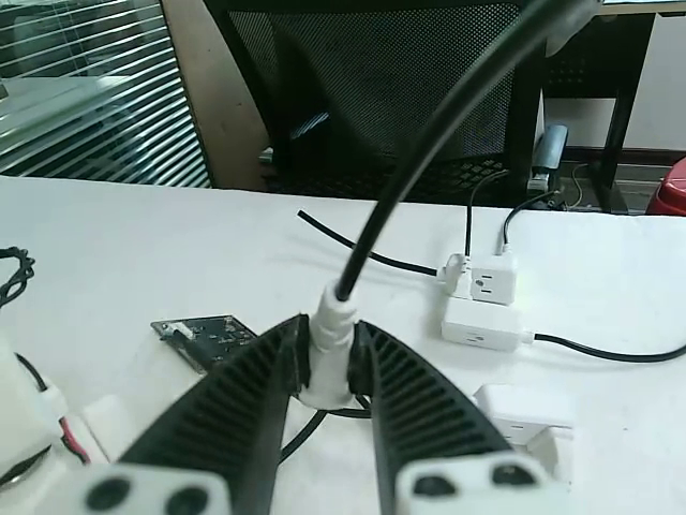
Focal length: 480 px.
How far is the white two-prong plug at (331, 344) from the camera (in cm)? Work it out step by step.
Physical size ~ 1.1 cm
Opposite edges: (310, 343), (352, 345)
Size in the image = sqrt((352 - 310)**2 + (345 - 343)**2) = 42 px
Depth = focal length * physical size / size in the image = 480 * 1.1 / 42 = 12.6 cm
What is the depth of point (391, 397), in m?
0.101
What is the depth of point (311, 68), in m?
0.704
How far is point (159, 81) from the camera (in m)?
1.099
